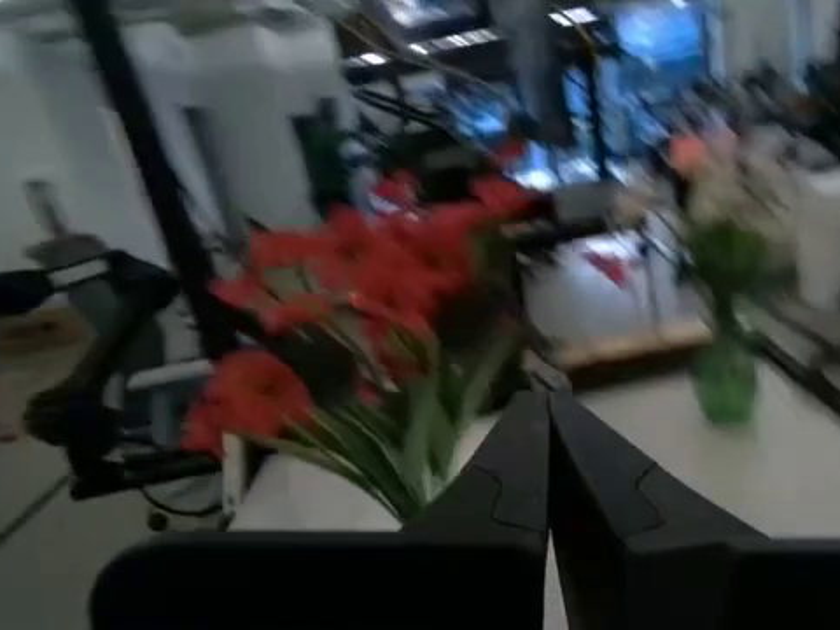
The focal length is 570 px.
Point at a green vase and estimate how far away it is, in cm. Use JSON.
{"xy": [723, 373], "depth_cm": 65.4}
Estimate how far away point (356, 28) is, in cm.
493.8
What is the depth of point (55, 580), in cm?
202.7
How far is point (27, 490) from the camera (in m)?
2.636
